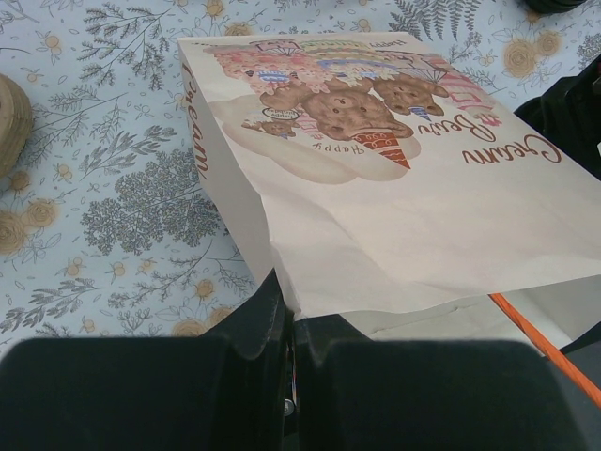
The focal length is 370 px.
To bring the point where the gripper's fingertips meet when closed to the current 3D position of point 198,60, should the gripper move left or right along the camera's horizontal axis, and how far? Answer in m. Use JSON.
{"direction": "left", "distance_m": 0.059}

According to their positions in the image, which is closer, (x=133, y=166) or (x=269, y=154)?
(x=269, y=154)

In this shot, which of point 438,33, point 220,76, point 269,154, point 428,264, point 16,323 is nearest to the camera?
point 428,264

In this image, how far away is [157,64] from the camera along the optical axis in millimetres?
388

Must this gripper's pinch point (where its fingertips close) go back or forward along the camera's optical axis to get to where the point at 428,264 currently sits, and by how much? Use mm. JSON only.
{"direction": "back", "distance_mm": 25}

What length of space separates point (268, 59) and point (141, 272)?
0.268 metres

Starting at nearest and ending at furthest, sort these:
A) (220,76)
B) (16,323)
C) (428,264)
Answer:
(428,264)
(220,76)
(16,323)

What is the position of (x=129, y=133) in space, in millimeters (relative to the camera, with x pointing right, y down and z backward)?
(-174, -101, -389)

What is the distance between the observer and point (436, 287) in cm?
11.8

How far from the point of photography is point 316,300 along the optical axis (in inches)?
4.01

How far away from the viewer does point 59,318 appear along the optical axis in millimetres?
390

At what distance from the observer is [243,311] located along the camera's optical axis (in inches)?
3.70

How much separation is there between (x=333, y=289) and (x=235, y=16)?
0.387m

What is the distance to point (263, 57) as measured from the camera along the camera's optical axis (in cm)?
24.1

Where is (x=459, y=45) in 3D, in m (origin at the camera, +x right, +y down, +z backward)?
(0.195, -0.215, -0.427)

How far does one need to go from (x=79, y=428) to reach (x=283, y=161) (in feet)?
0.452

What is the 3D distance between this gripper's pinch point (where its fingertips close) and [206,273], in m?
0.275

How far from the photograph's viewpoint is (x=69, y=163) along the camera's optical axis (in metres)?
0.384

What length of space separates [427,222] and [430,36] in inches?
14.74

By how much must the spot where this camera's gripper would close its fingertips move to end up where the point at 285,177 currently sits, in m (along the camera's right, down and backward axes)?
(-0.002, -0.039, 0.000)

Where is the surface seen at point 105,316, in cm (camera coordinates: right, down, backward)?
(-20.3, 9.4, -39.6)

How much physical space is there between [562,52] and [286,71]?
0.413 m

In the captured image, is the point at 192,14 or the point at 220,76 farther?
the point at 192,14

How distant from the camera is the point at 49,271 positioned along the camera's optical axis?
15.22 inches

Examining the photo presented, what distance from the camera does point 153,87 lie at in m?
0.389

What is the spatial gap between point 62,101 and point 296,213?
369 millimetres

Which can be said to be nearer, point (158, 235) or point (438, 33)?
point (158, 235)
